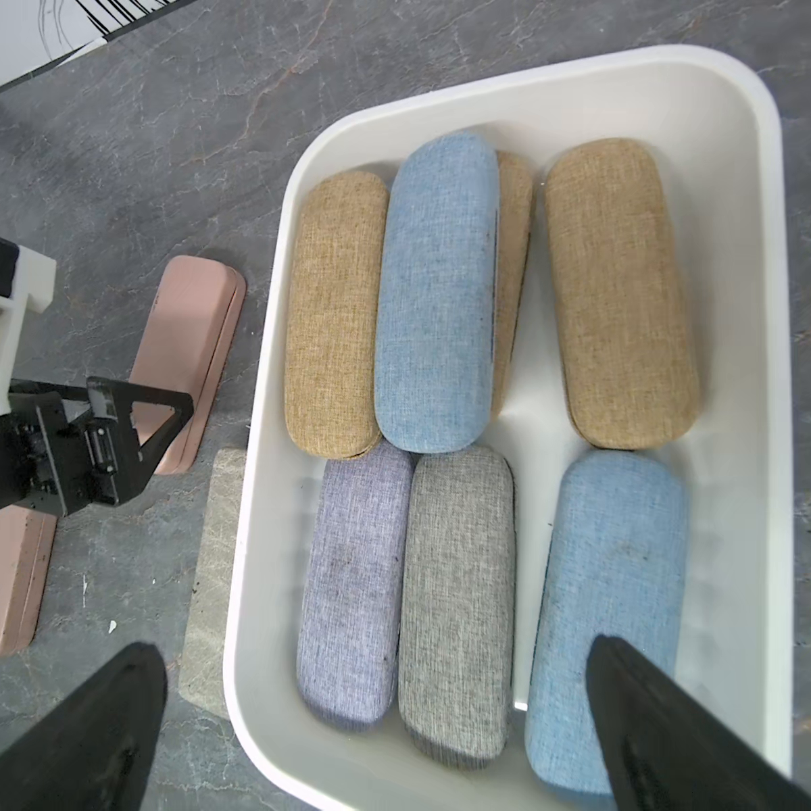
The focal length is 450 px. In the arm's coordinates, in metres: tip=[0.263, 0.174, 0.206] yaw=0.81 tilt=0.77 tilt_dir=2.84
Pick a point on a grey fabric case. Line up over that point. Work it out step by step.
Grey fabric case: at (458, 578)
Spot straight below the gripper: (496, 572)
Error right in the picture ≈ -0.020 m
Error up in the picture ≈ -0.004 m
Picture right, in the arm's axes = (cos(yaw), sin(yaw)) = (cos(0.81), sin(0.81)) = (0.689, 0.724)
Picture up, in the arm's axes = (-sin(yaw), cos(yaw)) = (-0.724, 0.689)
Move = error right × picture right + error up × picture up = -0.020 × (0.689, 0.724) + (-0.004) × (-0.724, 0.689) = (-0.011, -0.017) m
New position = tip + move = (0.263, 0.174) + (-0.011, -0.017) = (0.252, 0.157) m
Distance to move = √((-0.011)² + (-0.017)²) = 0.02025 m
Lined up before the move (within 0.02 m)? 0.02025 ≥ 0.02, so no
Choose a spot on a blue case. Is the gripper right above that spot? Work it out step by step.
Blue case: at (440, 229)
Spot straight below the gripper: (496, 572)
Error right in the picture ≈ -0.014 m
Error up in the picture ≈ 0.158 m
Picture right, in the arm's axes = (cos(yaw), sin(yaw)) = (cos(0.81), sin(0.81)) = (0.689, 0.724)
Picture up, in the arm's axes = (-sin(yaw), cos(yaw)) = (-0.724, 0.689)
Move = error right × picture right + error up × picture up = -0.014 × (0.689, 0.724) + 0.158 × (-0.724, 0.689) = (-0.124, 0.099) m
New position = tip + move = (0.263, 0.174) + (-0.124, 0.099) = (0.139, 0.273) m
Distance to move = √((-0.124)² + 0.099²) = 0.159 m
Lined up (within 0.02 m)? 0.159 ≥ 0.02, so no
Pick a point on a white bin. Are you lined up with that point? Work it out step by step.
White bin: at (674, 96)
Spot straight below the gripper: (496, 572)
Error right in the picture ≈ 0.098 m
Error up in the picture ≈ 0.215 m
Picture right, in the arm's axes = (cos(yaw), sin(yaw)) = (cos(0.81), sin(0.81)) = (0.689, 0.724)
Picture up, in the arm's axes = (-sin(yaw), cos(yaw)) = (-0.724, 0.689)
Move = error right × picture right + error up × picture up = 0.098 × (0.689, 0.724) + 0.215 × (-0.724, 0.689) = (-0.088, 0.219) m
New position = tip + move = (0.263, 0.174) + (-0.088, 0.219) = (0.175, 0.393) m
Distance to move = √((-0.088)² + 0.219²) = 0.236 m
Lined up (within 0.02 m)? 0.236 ≥ 0.02, so no
